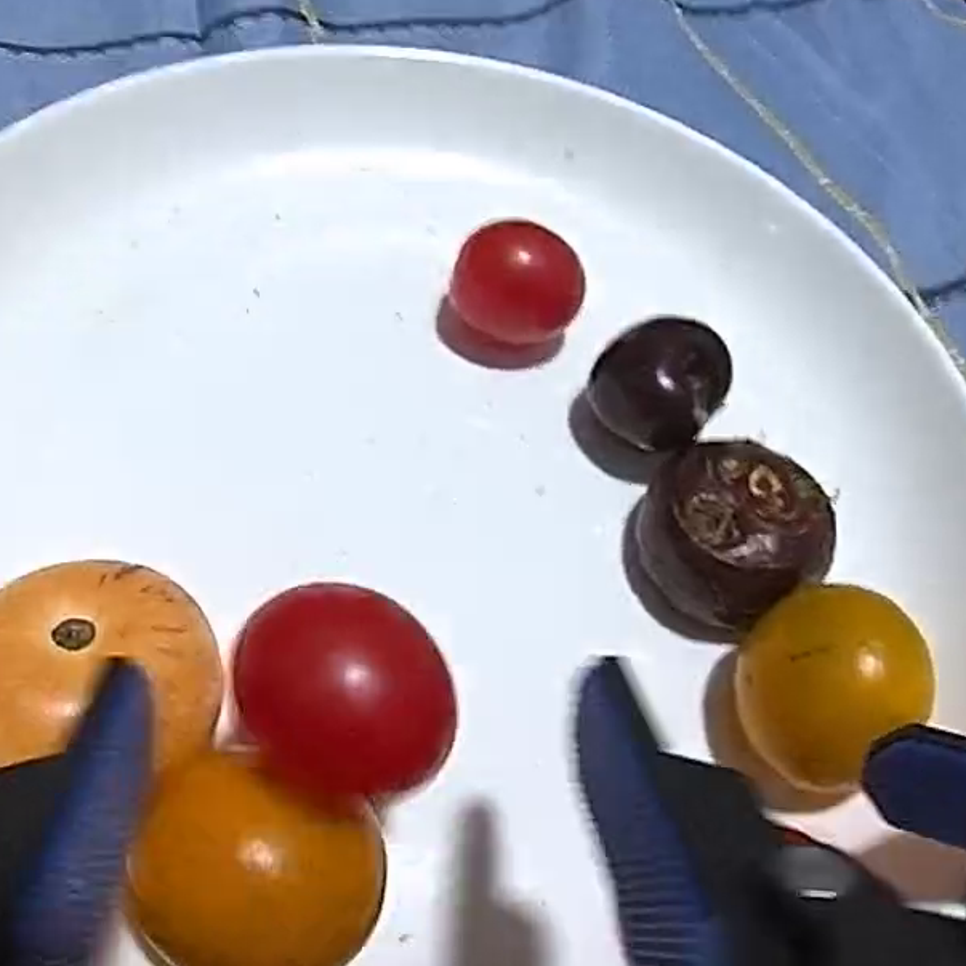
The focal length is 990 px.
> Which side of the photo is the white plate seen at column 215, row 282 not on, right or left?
right
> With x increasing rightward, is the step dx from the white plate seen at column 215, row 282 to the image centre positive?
yes
